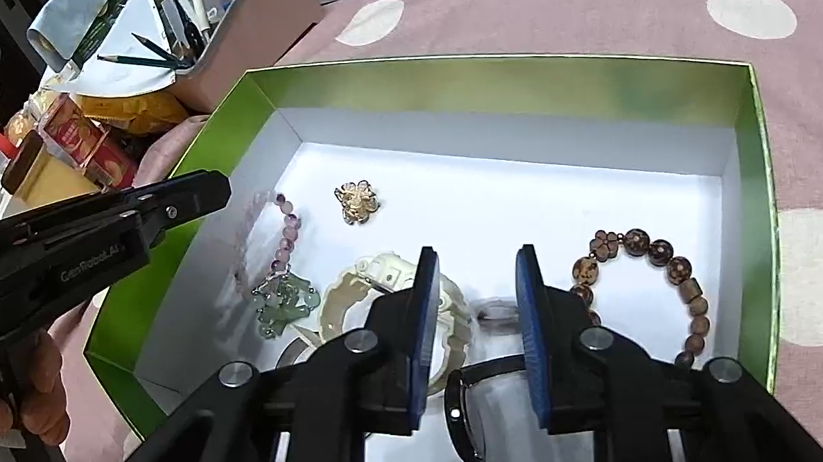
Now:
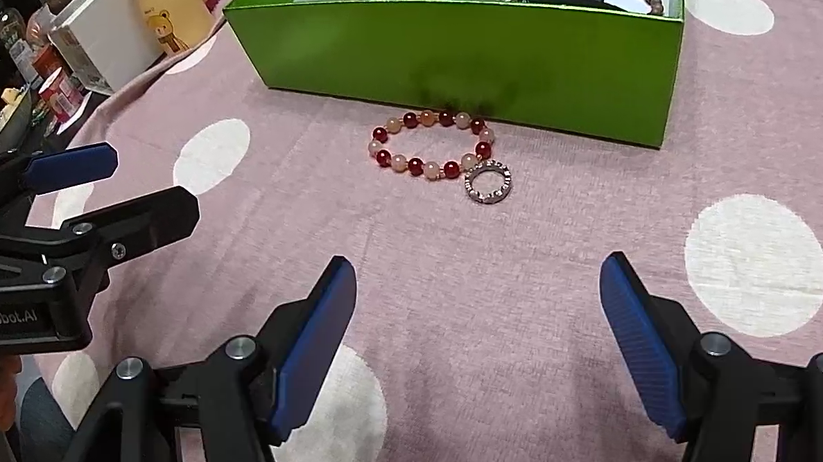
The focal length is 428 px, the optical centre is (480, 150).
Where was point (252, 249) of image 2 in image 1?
out of view
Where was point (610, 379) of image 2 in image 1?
out of view
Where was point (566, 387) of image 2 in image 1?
out of view
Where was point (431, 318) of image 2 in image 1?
out of view
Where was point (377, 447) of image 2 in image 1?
out of view
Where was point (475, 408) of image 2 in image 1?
out of view
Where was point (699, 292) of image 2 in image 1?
out of view
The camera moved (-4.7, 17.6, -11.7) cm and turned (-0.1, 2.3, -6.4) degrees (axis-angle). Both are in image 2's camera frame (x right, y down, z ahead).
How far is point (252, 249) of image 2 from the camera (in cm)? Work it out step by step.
Match in image 1: out of view, so can't triangulate
Depth by eye ≈ 19.8 cm
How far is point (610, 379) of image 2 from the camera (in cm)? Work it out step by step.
Match in image 1: out of view, so can't triangulate
Depth by eye ≈ 13.4 cm
